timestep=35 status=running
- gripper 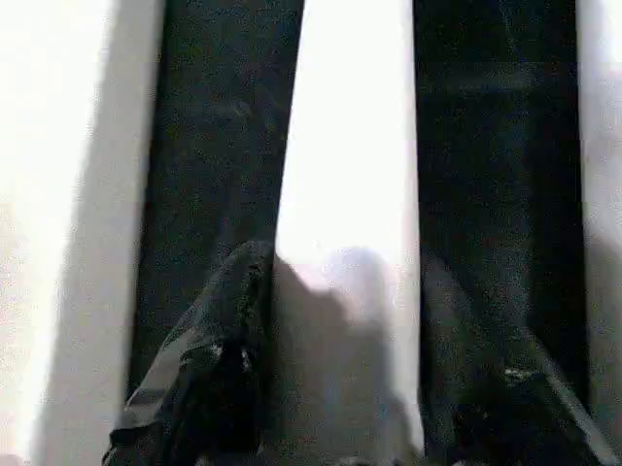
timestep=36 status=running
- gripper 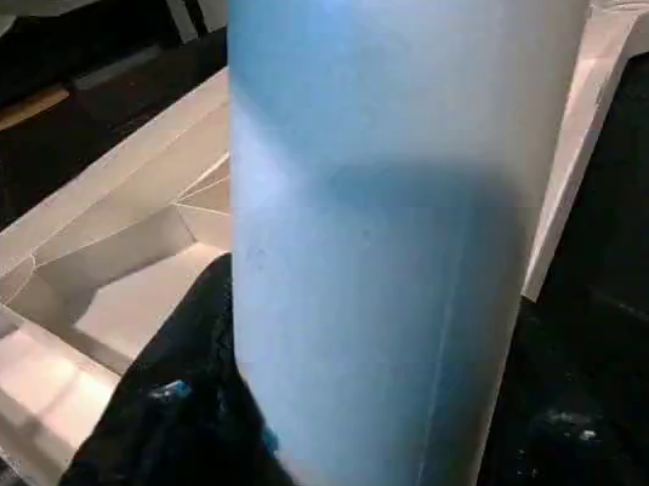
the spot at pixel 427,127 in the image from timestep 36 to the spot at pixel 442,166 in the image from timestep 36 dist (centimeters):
0.5
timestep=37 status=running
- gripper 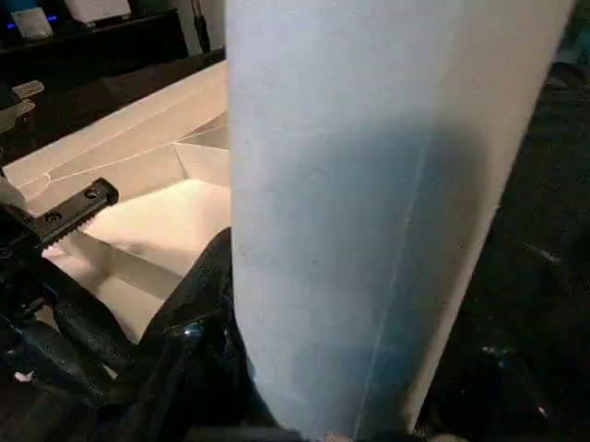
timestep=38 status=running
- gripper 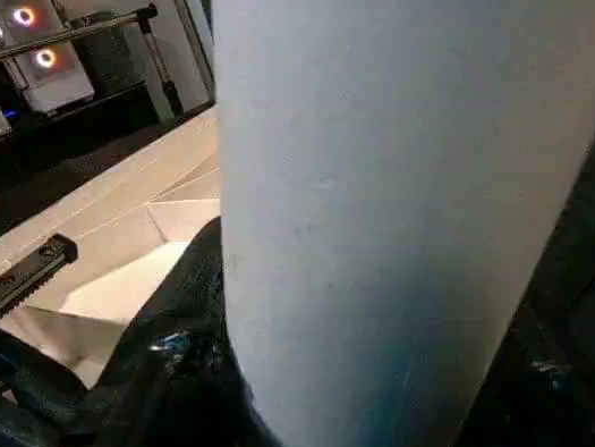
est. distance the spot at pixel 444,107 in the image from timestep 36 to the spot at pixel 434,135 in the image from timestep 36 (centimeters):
0.3
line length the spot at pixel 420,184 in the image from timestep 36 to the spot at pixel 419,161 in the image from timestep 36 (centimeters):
0.3
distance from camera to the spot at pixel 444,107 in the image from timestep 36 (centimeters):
5.5
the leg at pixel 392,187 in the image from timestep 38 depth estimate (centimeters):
4.8
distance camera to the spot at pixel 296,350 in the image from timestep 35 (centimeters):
9.5
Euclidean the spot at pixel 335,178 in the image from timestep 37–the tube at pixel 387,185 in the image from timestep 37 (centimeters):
0.7
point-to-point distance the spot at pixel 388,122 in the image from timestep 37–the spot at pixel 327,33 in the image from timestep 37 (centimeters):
1.2
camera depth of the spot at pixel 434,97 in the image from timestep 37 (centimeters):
4.2
